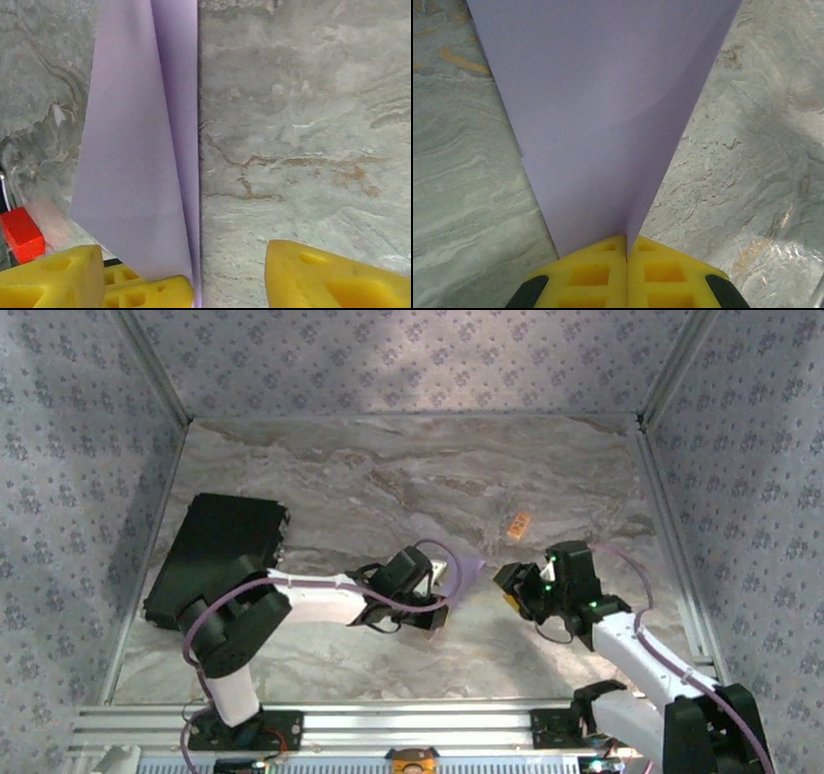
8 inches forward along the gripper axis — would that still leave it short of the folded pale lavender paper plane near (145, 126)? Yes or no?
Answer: No.
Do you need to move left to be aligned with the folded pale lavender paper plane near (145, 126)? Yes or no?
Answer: Yes.
